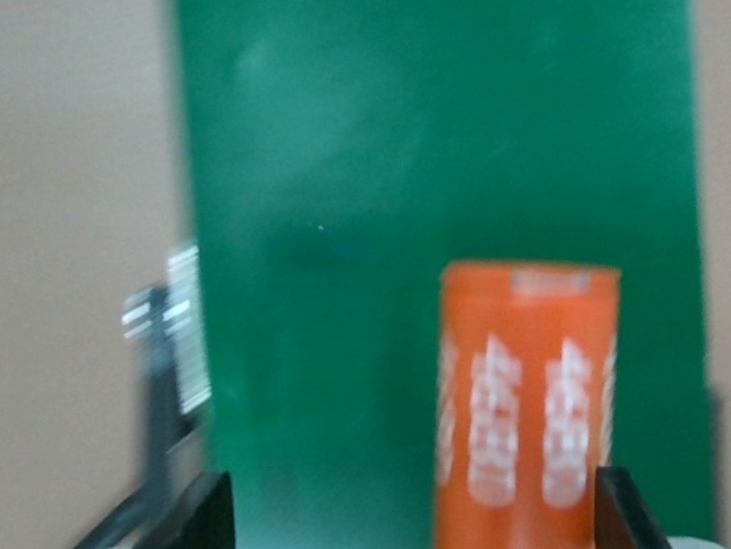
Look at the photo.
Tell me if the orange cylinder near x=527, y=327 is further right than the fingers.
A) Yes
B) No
A
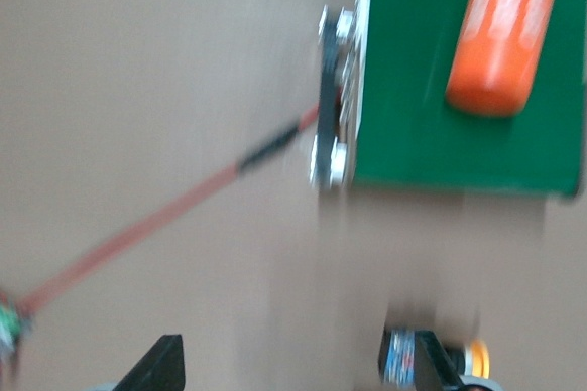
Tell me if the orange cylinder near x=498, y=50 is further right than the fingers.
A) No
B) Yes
B
